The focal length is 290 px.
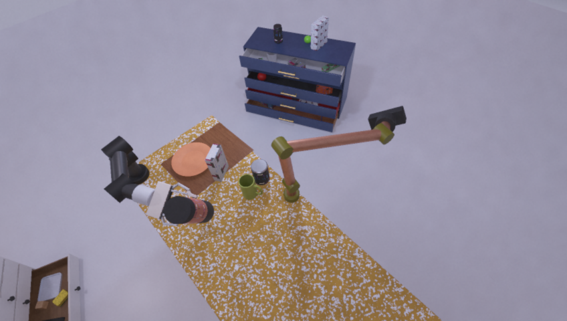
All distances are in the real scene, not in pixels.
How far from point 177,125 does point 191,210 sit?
2038 mm

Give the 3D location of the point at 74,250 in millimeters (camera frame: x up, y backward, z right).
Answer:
(-653, -2101, -1517)

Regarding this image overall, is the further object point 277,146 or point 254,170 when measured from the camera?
point 254,170

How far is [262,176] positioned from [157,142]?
69.50 inches

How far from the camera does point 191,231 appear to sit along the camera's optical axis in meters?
1.208

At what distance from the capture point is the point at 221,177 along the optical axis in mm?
1329

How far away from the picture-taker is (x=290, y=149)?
0.949m

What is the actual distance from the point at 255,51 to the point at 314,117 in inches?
31.16

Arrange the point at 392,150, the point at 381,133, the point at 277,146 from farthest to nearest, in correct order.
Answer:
the point at 392,150
the point at 381,133
the point at 277,146

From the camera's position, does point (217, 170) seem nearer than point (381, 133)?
No

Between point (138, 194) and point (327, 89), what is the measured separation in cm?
185.0

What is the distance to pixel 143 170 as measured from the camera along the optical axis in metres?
1.356

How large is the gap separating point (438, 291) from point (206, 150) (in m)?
1.659

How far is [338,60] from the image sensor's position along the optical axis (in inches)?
88.58

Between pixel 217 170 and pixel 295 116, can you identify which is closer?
pixel 217 170

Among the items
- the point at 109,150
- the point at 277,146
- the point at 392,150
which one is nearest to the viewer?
the point at 277,146

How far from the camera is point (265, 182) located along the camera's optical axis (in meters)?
1.308

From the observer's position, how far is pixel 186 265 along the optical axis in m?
1.129

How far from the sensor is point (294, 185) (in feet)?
3.785

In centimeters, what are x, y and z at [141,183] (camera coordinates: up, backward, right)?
(-10.8, -135.3, -66.5)

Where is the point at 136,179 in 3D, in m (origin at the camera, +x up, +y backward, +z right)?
(-0.088, -1.331, -0.678)

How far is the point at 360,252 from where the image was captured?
1123 mm

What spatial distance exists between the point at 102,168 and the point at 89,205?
35.2 centimetres
